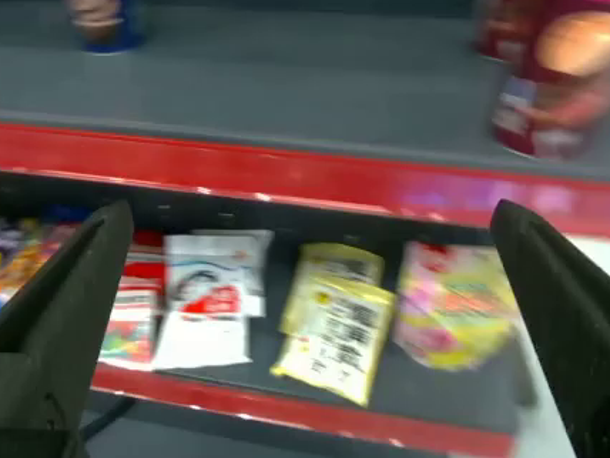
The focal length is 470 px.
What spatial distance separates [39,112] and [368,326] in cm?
52.3

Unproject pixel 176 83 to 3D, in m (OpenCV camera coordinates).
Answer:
(-0.117, -0.132, 0.422)

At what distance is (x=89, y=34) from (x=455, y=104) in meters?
0.35

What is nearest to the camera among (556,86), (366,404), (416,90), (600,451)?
(600,451)

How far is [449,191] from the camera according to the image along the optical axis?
0.34 m

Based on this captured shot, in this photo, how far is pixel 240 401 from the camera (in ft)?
2.19

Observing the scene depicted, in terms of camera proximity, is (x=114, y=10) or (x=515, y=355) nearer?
(x=114, y=10)

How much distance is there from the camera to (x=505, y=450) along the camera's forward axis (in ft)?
2.13

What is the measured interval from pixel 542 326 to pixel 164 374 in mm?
637

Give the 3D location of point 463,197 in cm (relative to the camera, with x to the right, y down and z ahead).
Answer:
(11.2, -2.2, 34.3)

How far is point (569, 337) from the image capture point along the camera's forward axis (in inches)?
3.87

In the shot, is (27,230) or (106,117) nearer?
(106,117)

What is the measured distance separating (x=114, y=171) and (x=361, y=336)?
45.6 cm

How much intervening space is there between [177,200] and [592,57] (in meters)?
0.67

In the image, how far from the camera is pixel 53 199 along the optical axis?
876 mm

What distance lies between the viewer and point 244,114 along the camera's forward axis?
1.236 feet

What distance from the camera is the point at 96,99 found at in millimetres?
397

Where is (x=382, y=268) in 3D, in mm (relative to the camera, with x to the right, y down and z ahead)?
(134, 70, 828)

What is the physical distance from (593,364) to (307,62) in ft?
1.38

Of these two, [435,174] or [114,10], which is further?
[114,10]

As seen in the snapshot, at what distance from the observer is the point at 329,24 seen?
53.9 centimetres

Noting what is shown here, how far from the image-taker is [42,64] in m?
0.45

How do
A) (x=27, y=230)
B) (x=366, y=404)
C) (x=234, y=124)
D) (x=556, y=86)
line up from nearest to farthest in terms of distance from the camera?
(x=556, y=86) < (x=234, y=124) < (x=366, y=404) < (x=27, y=230)
